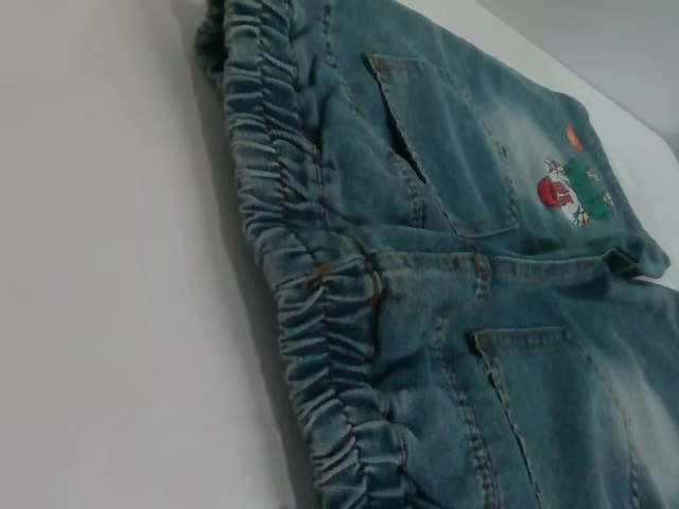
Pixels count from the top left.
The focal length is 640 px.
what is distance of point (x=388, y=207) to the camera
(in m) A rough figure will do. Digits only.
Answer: 0.30
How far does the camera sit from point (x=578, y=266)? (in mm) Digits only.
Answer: 380
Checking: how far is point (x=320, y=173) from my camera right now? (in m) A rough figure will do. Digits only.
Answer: 0.27
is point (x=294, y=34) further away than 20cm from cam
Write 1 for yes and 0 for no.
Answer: 1
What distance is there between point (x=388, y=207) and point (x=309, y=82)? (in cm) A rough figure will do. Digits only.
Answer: 7
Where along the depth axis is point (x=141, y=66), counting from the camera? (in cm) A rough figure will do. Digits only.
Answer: 25
